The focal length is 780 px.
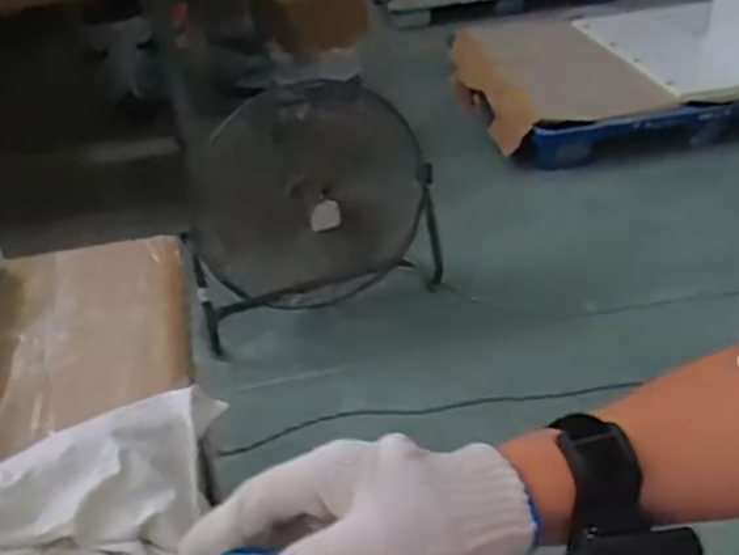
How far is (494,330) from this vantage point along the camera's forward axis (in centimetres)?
183.7

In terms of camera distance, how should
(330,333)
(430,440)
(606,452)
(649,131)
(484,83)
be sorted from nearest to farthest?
(606,452) → (430,440) → (330,333) → (649,131) → (484,83)

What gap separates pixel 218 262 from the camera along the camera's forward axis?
1789 millimetres

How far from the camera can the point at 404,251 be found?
1.970 meters

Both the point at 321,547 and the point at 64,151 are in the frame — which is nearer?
the point at 321,547

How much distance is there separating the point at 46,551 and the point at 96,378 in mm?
176

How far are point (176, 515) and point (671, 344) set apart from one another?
1605 mm

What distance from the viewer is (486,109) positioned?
99.66 inches

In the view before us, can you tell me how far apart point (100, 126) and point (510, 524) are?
185.7 centimetres

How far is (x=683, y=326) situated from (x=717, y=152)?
0.660 meters

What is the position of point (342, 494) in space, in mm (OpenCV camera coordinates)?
(-12, 100, 358)

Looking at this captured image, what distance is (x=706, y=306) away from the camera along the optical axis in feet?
5.993

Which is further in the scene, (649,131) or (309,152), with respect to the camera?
(649,131)

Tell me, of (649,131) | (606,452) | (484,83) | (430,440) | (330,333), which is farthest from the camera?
(484,83)

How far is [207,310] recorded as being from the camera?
1700mm

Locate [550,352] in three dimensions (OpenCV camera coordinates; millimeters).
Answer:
(428, 178, 1834)

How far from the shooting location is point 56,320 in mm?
672

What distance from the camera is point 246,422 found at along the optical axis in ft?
5.397

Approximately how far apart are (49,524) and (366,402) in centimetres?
121.7

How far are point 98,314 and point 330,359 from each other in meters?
1.167

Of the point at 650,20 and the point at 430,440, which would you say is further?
the point at 650,20

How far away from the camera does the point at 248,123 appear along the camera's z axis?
1.785 metres

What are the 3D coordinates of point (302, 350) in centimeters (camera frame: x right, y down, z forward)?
(-15.7, 17.0, 181.4)
